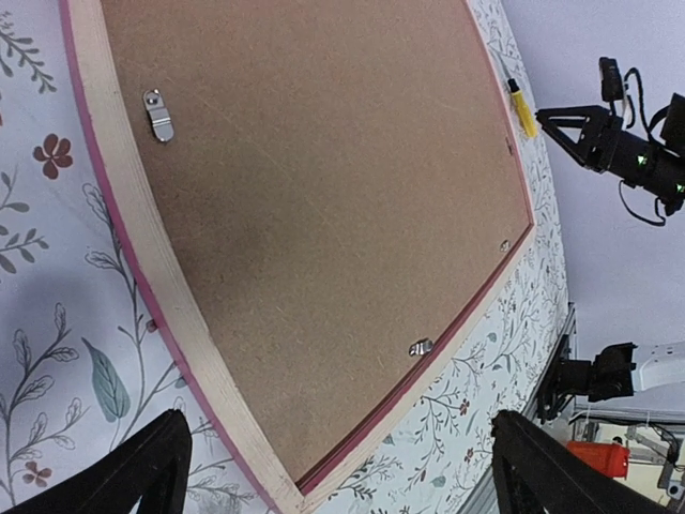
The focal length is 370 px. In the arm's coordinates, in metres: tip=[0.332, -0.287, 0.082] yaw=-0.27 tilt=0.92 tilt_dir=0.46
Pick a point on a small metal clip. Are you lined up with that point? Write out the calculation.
Small metal clip: at (153, 101)
Spot straight below the gripper: (237, 392)
Gap right in the image ≈ -0.040 m
Gap up in the image ≈ 0.114 m
Image right, in the arm's axes = (cos(yaw), sin(yaw)) = (cos(-0.27), sin(-0.27)) = (0.964, -0.267)
Image up, in the arm's axes = (-sin(yaw), cos(yaw)) = (0.267, 0.964)
Move = gap right × image right + gap up × image up = -0.040 × (0.964, -0.267) + 0.114 × (0.267, 0.964) = (-0.008, 0.121) m
New position = tip + move = (0.332, -0.287) + (-0.008, 0.121) = (0.324, -0.166) m
Length of the move = √((-0.008)² + 0.121²) = 0.121 m
Lined up (within 0.02 m)? 0.121 ≥ 0.02, so no
